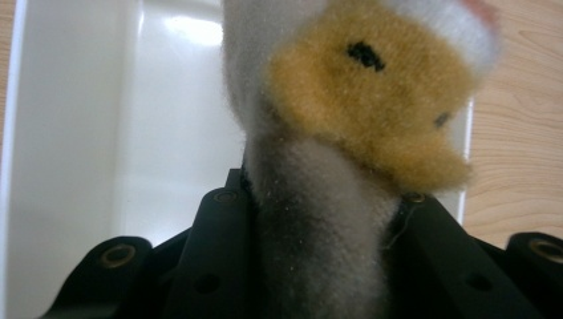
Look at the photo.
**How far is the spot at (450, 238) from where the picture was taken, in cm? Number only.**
6

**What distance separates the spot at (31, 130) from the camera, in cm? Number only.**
14

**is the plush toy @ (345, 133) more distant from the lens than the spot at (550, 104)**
no

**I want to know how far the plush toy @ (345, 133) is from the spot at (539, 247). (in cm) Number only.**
5

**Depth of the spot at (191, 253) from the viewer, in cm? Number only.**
6

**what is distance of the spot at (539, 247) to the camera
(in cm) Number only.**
6

